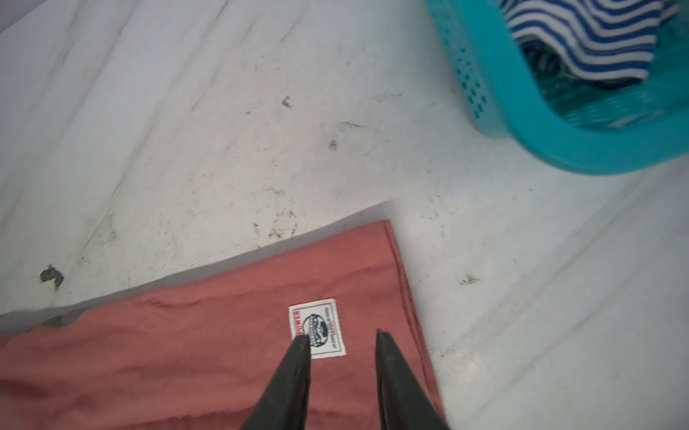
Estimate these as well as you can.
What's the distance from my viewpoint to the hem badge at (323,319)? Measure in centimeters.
19.4 cm
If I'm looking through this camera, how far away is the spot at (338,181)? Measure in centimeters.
20.2 cm
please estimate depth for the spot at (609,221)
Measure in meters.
0.166 m
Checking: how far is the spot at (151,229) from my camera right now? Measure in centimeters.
23.4 cm
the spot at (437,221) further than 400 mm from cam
no
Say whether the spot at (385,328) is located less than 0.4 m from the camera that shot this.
yes
